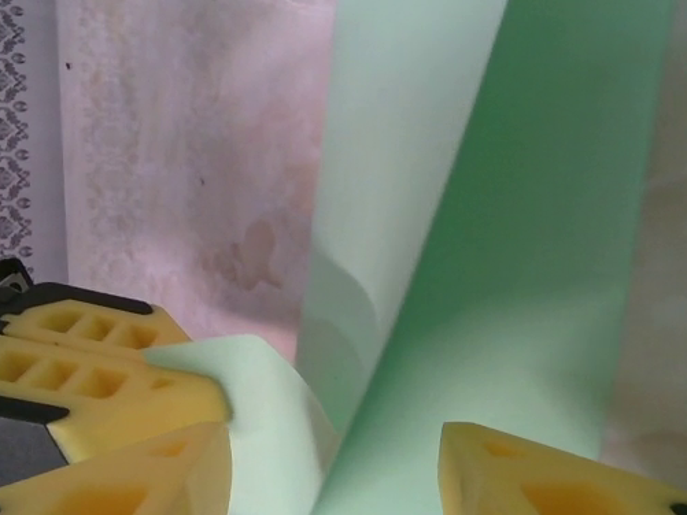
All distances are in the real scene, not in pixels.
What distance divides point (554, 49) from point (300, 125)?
0.093m

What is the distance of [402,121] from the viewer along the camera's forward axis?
13.5cm

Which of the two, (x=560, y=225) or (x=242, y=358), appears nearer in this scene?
(x=560, y=225)

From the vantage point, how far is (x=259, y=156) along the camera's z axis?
0.201 m

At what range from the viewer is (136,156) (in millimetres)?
345

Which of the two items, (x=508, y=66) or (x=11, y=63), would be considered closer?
(x=508, y=66)

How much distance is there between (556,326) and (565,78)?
46 mm

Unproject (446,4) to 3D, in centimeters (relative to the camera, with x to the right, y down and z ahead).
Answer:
(2.3, -5.8, 12.1)

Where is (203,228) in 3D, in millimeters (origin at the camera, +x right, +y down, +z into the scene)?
(-66, -14, 253)

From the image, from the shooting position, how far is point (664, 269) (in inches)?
3.41

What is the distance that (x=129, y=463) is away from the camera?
74mm

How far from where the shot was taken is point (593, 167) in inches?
3.76

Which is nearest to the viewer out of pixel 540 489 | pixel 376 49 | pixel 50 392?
pixel 540 489

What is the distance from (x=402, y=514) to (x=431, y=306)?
0.058 meters

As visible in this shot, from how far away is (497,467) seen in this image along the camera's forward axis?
7.3 centimetres

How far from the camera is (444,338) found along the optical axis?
5.01 inches

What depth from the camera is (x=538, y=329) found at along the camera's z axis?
0.107m

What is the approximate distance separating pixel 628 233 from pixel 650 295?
1.1 centimetres

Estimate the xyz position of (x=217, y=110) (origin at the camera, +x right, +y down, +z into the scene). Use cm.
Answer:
(-5.5, -6.4, 23.3)

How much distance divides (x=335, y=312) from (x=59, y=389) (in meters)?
0.077

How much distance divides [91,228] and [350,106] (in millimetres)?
404

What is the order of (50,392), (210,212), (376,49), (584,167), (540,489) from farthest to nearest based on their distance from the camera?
(210,212)
(376,49)
(50,392)
(584,167)
(540,489)

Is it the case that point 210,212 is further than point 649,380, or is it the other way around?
point 210,212
